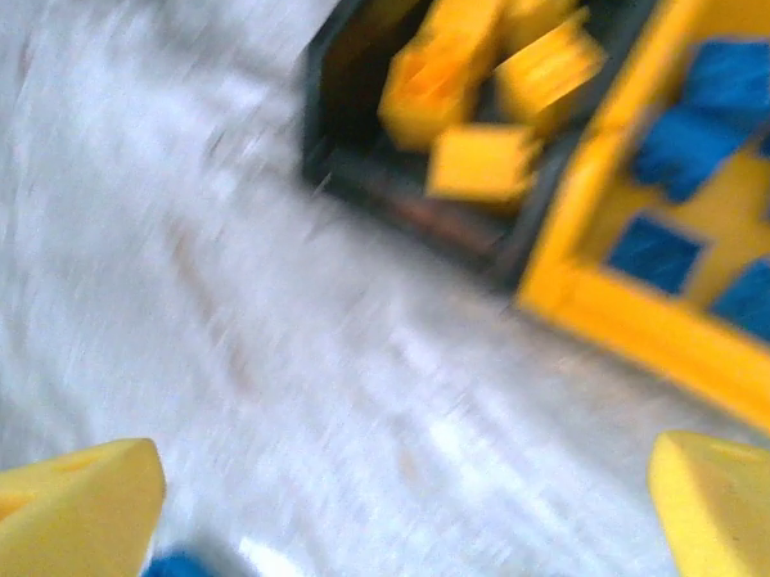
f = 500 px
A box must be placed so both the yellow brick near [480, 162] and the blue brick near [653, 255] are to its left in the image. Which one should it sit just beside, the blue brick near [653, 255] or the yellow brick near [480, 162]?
The blue brick.
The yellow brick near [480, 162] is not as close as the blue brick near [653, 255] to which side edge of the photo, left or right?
Right.
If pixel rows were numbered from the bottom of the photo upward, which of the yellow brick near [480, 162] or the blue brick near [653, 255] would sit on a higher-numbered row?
The yellow brick.
